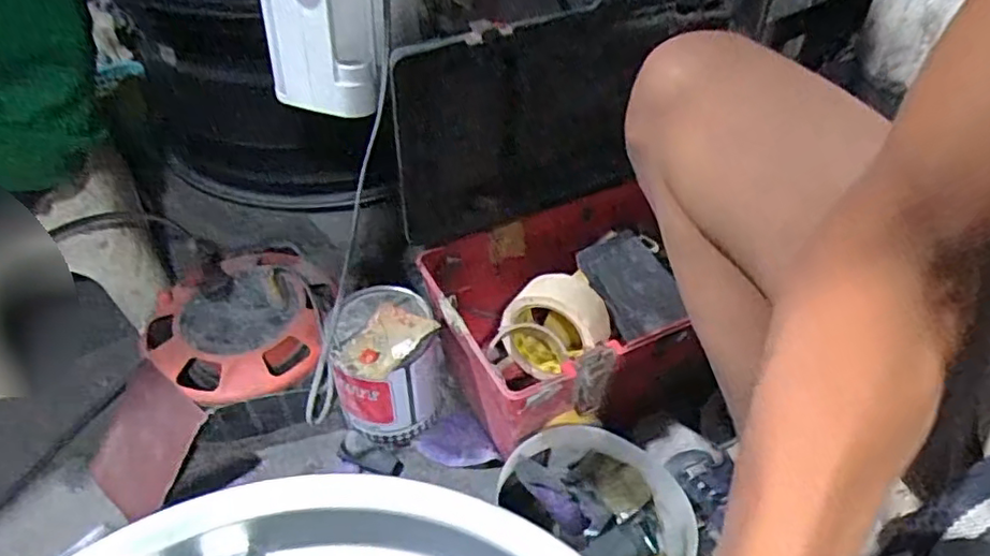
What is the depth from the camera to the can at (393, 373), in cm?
66.6
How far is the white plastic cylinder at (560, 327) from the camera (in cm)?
66.9
